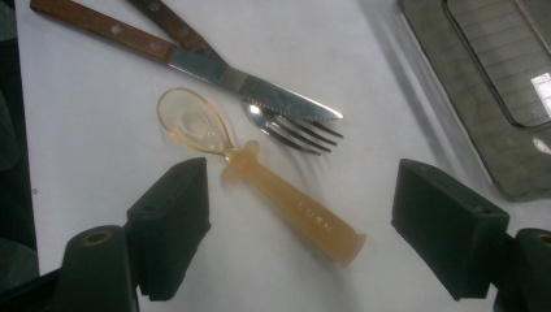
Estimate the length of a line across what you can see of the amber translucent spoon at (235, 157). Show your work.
True size ≈ 13.9 cm
Edges: (162, 96), (354, 255)
Size in the image = √((354 − 162)² + (255 − 96)²) = 249 px
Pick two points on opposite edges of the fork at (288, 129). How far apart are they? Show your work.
True size ≈ 5.4 cm
Edges: (247, 116), (335, 145)
Size in the image = √((335 − 247)² + (145 − 116)²) = 93 px
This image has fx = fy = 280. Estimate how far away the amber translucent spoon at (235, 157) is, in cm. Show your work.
Distance from the camera = focal length × true size ÷ size in the image = 280 × 13.9 ÷ 249 = 15.6 cm
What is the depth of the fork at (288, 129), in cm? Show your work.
Distance from the camera = focal length × true size ÷ size in the image = 280 × 5.4 ÷ 93 = 16.3 cm
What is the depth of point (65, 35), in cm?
17.9
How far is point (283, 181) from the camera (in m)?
0.148
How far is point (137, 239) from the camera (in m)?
0.065
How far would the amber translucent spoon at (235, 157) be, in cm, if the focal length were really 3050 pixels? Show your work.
Distance from the camera = focal length × true size ÷ size in the image = 3050 × 13.9 ÷ 249 = 170.3 cm
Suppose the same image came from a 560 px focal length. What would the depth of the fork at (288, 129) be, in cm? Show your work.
Distance from the camera = focal length × true size ÷ size in the image = 560 × 5.4 ÷ 93 = 32.5 cm
